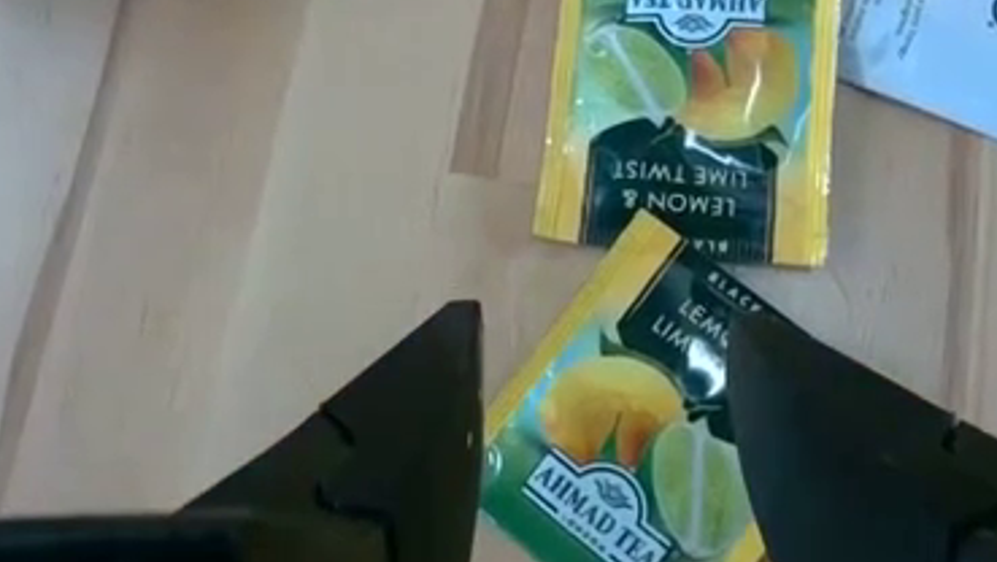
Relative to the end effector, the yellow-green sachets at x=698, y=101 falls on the right.
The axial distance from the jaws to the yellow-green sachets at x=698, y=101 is 10.1 centimeters.
